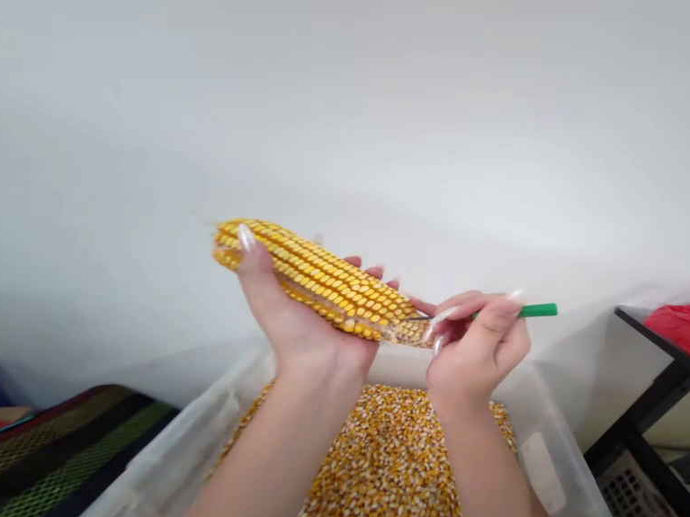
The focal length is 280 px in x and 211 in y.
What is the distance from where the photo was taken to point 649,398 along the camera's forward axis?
29.0cm

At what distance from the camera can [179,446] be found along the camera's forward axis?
357 millimetres

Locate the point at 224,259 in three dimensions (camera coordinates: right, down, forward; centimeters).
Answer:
(-7.2, 0.3, 22.9)

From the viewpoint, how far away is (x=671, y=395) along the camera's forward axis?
26.3 centimetres

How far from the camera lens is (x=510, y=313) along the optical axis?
5.32 inches

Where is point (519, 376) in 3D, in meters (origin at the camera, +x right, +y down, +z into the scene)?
(0.333, 0.313, 0.464)

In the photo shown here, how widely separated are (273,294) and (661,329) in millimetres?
426

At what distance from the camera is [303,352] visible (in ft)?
0.599

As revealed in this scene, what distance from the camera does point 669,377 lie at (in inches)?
10.36

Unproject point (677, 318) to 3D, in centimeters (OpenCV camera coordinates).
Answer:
(39.2, 9.3, 22.4)

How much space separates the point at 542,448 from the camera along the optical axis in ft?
1.084

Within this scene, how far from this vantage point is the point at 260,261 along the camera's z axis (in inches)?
7.89

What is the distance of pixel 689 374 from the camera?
0.789ft
